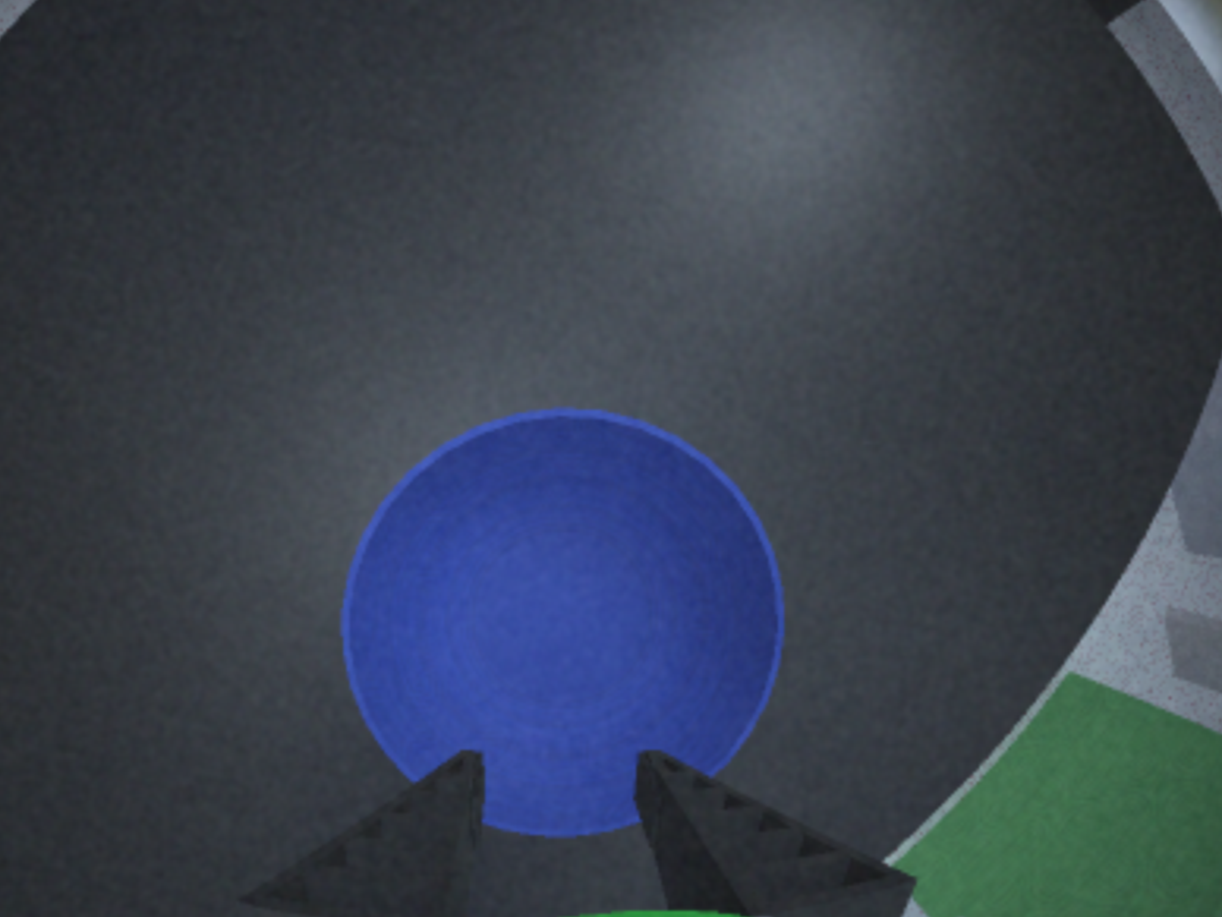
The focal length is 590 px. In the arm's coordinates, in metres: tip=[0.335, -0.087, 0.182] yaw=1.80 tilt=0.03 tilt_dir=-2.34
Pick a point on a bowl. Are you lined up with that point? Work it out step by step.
Bowl: pixel (562, 616)
Going straight down, the gripper lands at: (544, 628)
Gap right in the picture: about 0.007 m
Gap up in the picture: about 0.005 m
Picture right, in the arm's axes = (cos(yaw), sin(yaw)) = (cos(1.80), sin(1.80)) = (-0.227, 0.974)
Picture up, in the arm's axes = (-sin(yaw), cos(yaw)) = (-0.974, -0.227)
Move = gap right * picture right + gap up * picture up = 0.007 * (-0.227, 0.974) + 0.005 * (-0.974, -0.227) = (-0.006, 0.006) m
Goal = tip + move = (0.335, -0.087) + (-0.006, 0.006) = (0.329, -0.081) m
Distance to move = sqrt((-0.006)^2 + 0.006^2) = 0.008 m
Lined up (within 0.02 m)? 0.008 < 0.02, so yes
